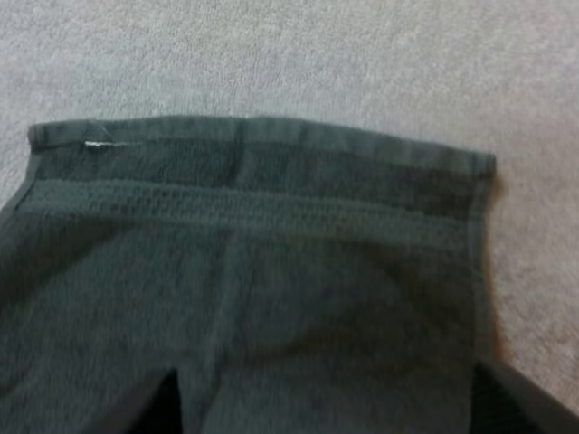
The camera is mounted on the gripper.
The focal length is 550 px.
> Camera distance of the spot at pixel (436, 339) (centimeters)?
31 cm
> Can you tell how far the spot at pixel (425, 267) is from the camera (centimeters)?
31 cm
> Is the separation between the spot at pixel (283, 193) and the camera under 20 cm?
nope
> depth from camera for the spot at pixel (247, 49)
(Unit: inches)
14 in
